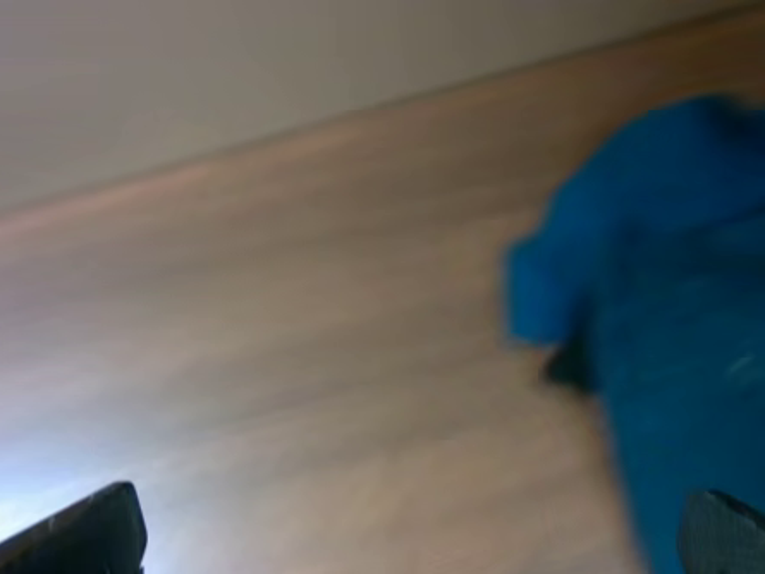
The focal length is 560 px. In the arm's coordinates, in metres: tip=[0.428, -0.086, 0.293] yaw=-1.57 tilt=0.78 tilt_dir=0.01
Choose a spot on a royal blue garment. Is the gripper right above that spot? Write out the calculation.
Royal blue garment: at (750, 251)
Spot straight below the gripper: (428, 513)
Error right in the image ≈ 0.235 m
Error up in the image ≈ 0.182 m
Image right, in the arm's axes = (cos(yaw), sin(yaw)) = (cos(-1.57), sin(-1.57)) = (0.001, -1.000)
Image up, in the arm's axes = (-sin(yaw), cos(yaw)) = (1.000, 0.001)
Move = error right × image right + error up × image up = 0.235 × (0.001, -1.000) + 0.182 × (1.000, 0.001) = (0.182, -0.235) m
New position = tip + move = (0.428, -0.086) + (0.182, -0.235) = (0.610, -0.321) m
Distance to move = √(0.182² + (-0.235)²) = 0.297 m
Lined up (within 0.02 m)? 0.297 ≥ 0.02, so no
